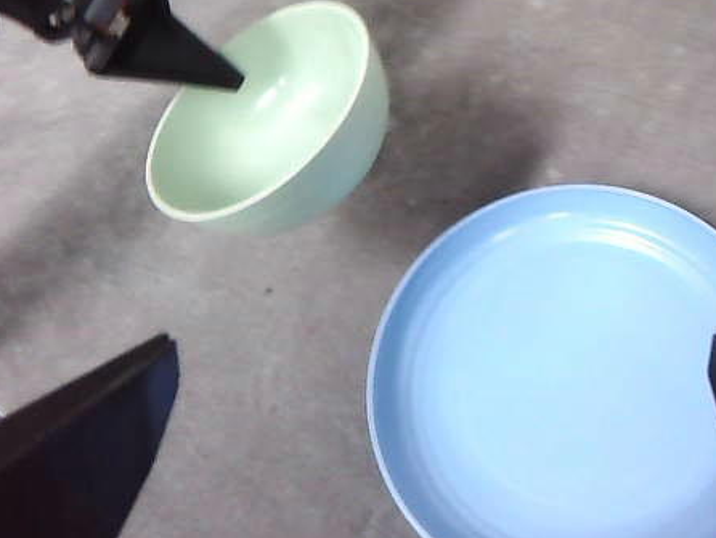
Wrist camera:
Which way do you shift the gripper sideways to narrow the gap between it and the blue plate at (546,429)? Right
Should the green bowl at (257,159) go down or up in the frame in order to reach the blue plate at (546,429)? Down
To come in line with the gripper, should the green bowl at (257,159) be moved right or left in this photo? Right
